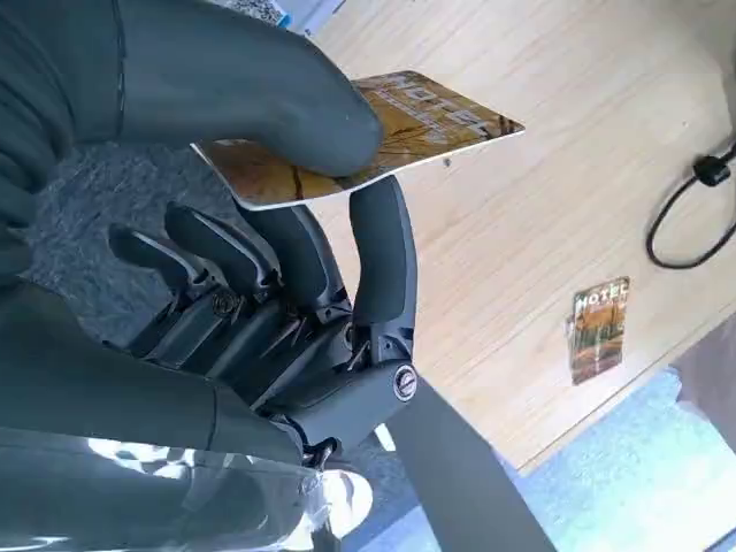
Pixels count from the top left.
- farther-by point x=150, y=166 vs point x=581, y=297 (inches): 21.5
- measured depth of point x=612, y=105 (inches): 13.5
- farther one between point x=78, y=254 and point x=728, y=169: point x=78, y=254
